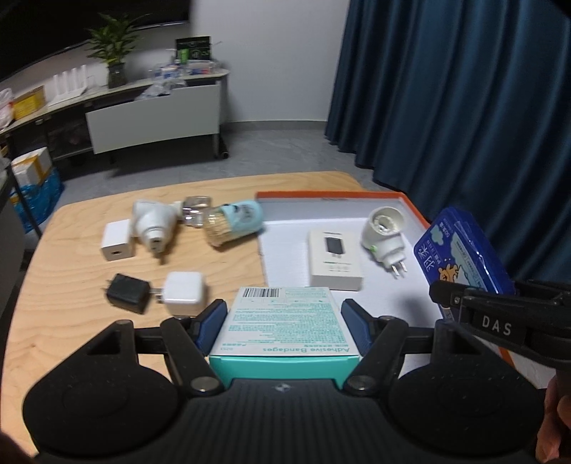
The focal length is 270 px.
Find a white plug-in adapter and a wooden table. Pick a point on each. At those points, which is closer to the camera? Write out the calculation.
White plug-in adapter: at (384, 237), depth ≈ 31.0 cm
Wooden table: at (71, 278), depth ≈ 26.3 cm
Depths: 26.3 < 31.0
Closer: wooden table
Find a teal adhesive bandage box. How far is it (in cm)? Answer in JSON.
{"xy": [282, 321], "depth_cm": 12.1}
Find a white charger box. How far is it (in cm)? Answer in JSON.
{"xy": [335, 259], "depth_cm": 29.9}
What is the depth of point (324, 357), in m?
0.10
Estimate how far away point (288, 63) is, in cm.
135.3
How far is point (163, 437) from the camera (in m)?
0.04
